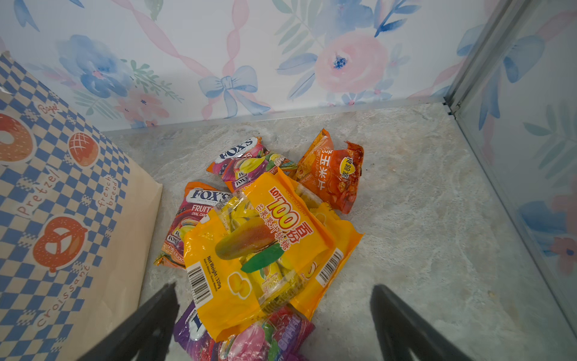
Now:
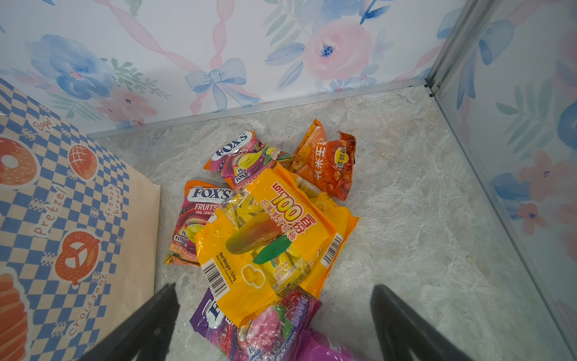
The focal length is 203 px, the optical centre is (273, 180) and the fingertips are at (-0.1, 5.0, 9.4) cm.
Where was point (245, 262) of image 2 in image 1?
[233, 269]
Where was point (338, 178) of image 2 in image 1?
[343, 190]
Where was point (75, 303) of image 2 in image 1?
[49, 292]
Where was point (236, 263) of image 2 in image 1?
[223, 269]
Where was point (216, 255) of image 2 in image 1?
[203, 258]
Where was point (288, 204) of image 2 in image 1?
[284, 210]
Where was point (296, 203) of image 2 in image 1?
[292, 210]
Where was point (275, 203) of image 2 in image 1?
[270, 208]
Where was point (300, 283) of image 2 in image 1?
[290, 299]
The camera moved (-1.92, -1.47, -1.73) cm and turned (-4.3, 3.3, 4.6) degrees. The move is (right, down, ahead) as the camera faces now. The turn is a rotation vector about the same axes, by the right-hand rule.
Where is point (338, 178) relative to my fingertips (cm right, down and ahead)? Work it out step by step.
Match in image 1: (343, 190)
Lens distortion: small
Corrected for the turn = (343, 190) rotated by (4.3, -3.3, -4.6) degrees = (330, 170)
Disparity in x = 330 − 338 = -8 px, too small to triangulate
Depth by eye ≈ 33.2 cm
Right of the camera ≈ 10.8 cm
Down from the camera ≈ -0.3 cm
Offset = (right, down, depth) − fingertips = (10.8, -0.3, 33.2) − (-0.1, 5.0, 9.4) = (10.9, -5.3, 23.8) cm
Between the fingers? no
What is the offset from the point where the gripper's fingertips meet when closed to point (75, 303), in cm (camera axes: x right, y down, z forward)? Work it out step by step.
Match in image 1: (49, 292)
Lens distortion: small, but non-square pixels can throw off triangulation
Depth by eye ≈ 22.3 cm
Right of the camera ≈ -21.8 cm
Down from the camera ≈ 12.7 cm
Offset = (right, down, depth) − fingertips = (-21.8, 12.7, 22.3) − (-0.1, 5.0, 9.4) = (-21.7, 7.7, 12.9) cm
Between the fingers? no
